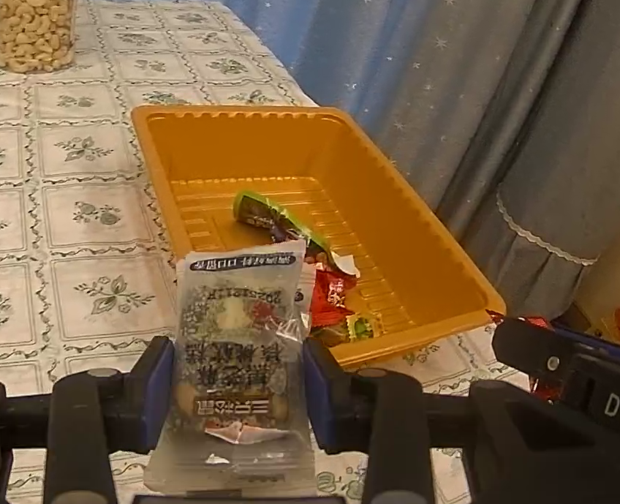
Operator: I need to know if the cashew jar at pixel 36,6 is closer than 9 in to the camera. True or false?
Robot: false
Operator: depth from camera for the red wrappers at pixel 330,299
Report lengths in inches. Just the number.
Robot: 15.9
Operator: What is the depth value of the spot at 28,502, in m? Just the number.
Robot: 0.241
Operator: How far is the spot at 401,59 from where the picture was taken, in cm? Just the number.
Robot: 127.3
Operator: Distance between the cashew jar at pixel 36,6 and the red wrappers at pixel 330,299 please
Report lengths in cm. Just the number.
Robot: 43.5
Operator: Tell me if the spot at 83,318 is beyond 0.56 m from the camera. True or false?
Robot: false
